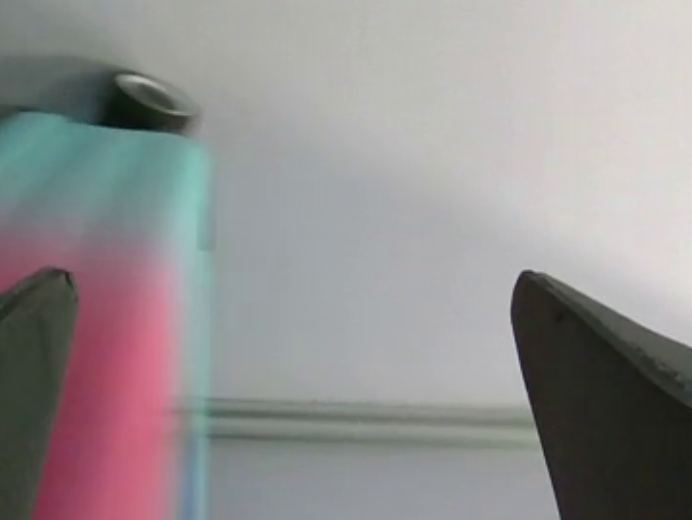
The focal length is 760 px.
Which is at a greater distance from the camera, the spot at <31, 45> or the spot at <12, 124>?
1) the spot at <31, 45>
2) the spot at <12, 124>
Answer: 1)
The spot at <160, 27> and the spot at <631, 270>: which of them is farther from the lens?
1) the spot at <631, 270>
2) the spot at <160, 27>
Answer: 1)
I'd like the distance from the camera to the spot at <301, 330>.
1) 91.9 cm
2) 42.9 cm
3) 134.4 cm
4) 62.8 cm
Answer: 4)
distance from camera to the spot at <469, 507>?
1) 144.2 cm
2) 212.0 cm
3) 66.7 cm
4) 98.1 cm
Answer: 3)
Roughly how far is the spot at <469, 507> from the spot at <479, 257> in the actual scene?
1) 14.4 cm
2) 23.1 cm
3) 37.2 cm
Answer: 2)
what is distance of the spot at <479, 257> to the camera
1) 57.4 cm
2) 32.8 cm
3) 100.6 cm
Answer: 1)
